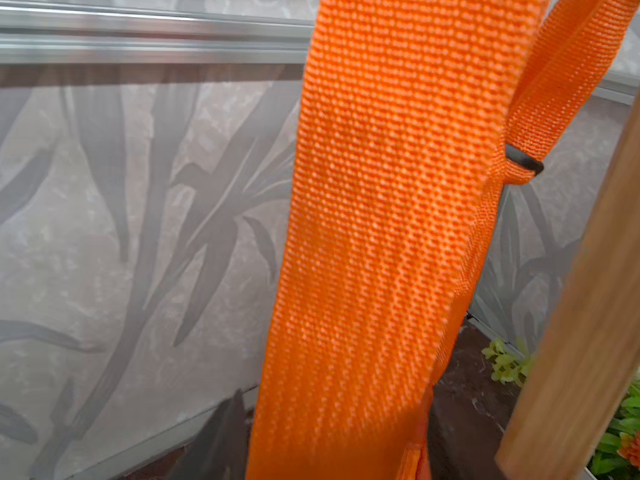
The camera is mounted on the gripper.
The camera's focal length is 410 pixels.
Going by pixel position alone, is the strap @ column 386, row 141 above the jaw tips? Yes.
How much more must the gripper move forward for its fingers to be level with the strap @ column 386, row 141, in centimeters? ~1.1 centimeters.
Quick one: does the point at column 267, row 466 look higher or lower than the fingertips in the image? Lower.
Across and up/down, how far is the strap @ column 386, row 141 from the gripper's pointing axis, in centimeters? Right: 1.0 centimeters; up: 6.0 centimeters.
